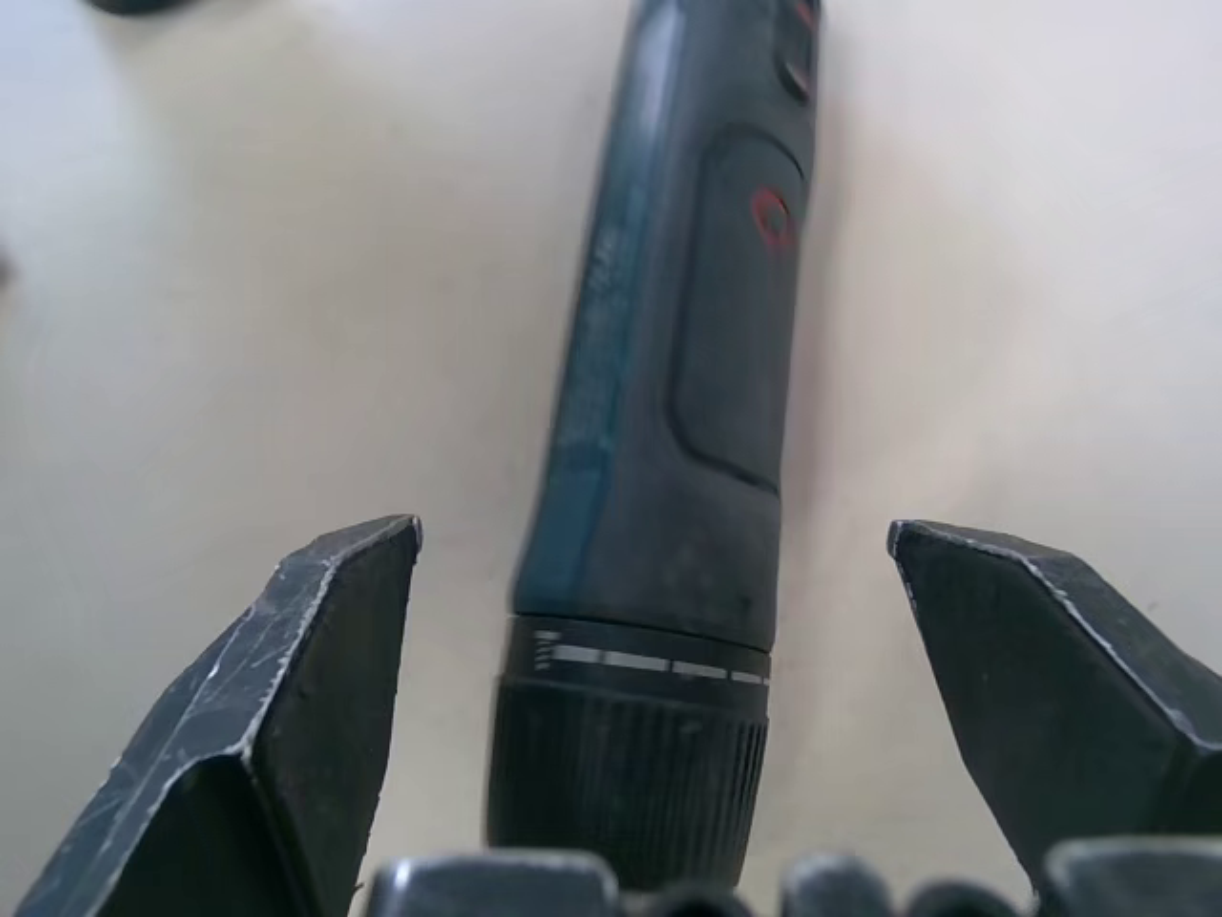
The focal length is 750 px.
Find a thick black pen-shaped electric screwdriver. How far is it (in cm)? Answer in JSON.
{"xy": [631, 730], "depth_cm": 8.4}
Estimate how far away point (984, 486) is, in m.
0.126
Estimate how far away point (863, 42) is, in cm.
15.3
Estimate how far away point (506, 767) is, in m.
0.089
